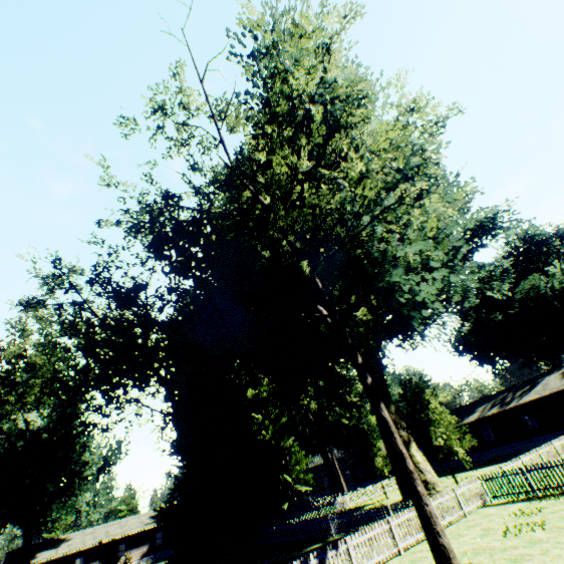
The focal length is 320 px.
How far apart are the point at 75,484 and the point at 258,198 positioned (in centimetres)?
4367

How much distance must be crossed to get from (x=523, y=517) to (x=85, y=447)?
44.0 meters

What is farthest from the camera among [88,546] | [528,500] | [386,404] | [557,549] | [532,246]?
[532,246]

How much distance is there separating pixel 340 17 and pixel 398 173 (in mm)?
19000

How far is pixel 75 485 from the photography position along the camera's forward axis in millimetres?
37610

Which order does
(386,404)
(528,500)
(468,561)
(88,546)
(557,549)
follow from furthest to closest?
1. (88,546)
2. (386,404)
3. (528,500)
4. (468,561)
5. (557,549)

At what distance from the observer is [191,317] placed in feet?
61.4

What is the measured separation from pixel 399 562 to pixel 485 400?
36.1 m

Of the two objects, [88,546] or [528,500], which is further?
[88,546]

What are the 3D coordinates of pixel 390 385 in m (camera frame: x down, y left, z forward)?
(22.98, -24.01, 70.76)

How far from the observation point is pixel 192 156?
11.9m

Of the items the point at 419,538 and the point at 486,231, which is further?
the point at 486,231

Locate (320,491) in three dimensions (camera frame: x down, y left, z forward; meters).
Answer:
(45.64, -8.35, 69.15)

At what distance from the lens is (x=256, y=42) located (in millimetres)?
26066

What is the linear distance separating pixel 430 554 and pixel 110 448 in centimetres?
4801

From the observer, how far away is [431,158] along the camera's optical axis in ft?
50.0

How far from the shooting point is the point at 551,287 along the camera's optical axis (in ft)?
144

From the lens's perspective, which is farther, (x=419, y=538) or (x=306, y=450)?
(x=306, y=450)

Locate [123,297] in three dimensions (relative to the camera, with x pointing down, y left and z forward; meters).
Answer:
(0.79, 8.10, 16.35)

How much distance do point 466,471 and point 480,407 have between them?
8278mm

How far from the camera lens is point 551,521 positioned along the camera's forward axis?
1148 centimetres

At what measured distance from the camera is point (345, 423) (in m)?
54.7

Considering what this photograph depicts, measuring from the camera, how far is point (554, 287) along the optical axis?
42574 mm
